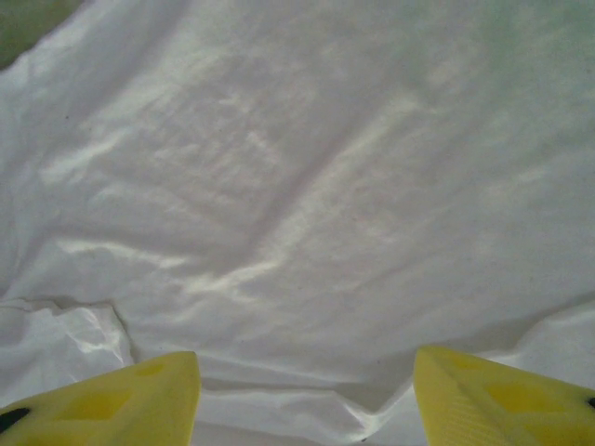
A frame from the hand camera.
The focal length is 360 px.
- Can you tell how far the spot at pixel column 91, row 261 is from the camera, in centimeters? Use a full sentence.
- From where the picture was taken, the spot at pixel column 91, row 261 is about 28.6 centimeters away.
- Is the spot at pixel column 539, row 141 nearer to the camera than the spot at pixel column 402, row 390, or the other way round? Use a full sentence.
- Between the spot at pixel column 539, row 141 and the spot at pixel column 402, row 390, the nearer to the camera turns out to be the spot at pixel column 539, row 141.
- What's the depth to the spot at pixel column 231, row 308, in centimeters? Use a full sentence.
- The spot at pixel column 231, row 308 has a depth from the camera of 24.8 centimeters.
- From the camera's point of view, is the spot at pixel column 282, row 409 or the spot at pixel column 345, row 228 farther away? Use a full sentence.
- Depth comparison of the spot at pixel column 345, row 228 and the spot at pixel column 282, row 409: the farther is the spot at pixel column 282, row 409.
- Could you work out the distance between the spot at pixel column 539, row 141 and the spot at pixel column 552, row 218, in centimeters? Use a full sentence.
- distance from the spot at pixel column 539, row 141 to the spot at pixel column 552, row 218 is roughly 3.6 centimeters
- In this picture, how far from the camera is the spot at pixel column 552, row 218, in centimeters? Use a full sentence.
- Seen from the camera, the spot at pixel column 552, row 218 lies at a depth of 16.4 centimeters.
